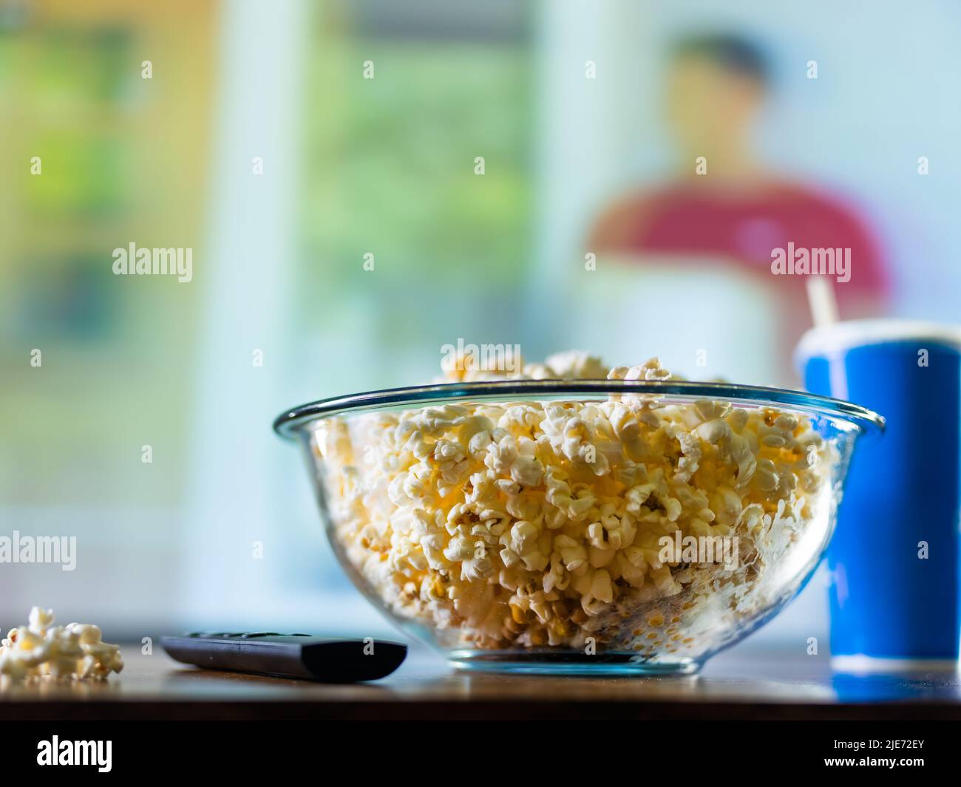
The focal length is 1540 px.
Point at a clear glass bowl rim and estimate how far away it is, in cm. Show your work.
Location: (562, 389)
Opposite edges: (274, 423), (874, 413)
Span in pixels = sqrt((874 - 274)^2 + (423 - 413)^2) = 600 px
True span: about 24.9 cm
Depth = focal length * true span / span in pixels = 1540 * 24.9 / 600 = 63.9 cm
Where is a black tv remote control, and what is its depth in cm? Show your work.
Location: (289, 655)
Opposite edges: (160, 643), (403, 661)
Span in pixels = sqrt((403 - 160)^2 + (661 - 643)^2) = 244 px
True span: about 9.6 cm
Depth = focal length * true span / span in pixels = 1540 * 9.6 / 244 = 60.6 cm
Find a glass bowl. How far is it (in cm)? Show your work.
Location: (582, 514)
Opposite edges: (322, 514), (832, 514)
Span in pixels = 832 - 322 = 510 px
True span: about 21.1 cm
Depth = focal length * true span / span in pixels = 1540 * 21.1 / 510 = 63.7 cm
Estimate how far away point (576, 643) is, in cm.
64.4
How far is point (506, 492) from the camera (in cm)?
62.6
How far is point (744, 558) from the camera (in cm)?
64.4
